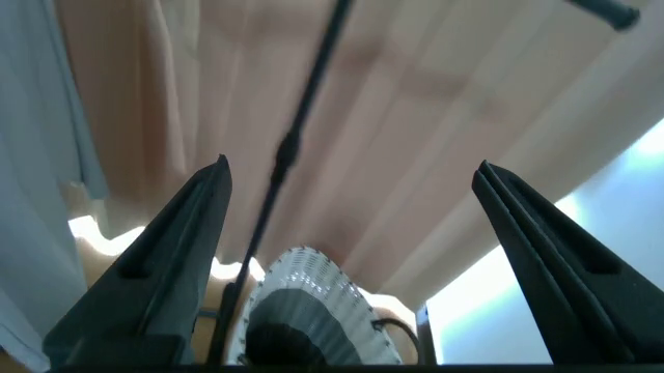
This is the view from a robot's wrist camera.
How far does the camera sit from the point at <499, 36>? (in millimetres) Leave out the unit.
621
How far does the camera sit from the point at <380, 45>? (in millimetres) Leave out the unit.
621
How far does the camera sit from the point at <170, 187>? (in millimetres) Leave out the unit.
891
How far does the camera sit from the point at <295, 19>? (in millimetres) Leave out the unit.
572
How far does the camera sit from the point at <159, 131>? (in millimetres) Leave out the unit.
752
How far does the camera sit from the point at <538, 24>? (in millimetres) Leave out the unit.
605
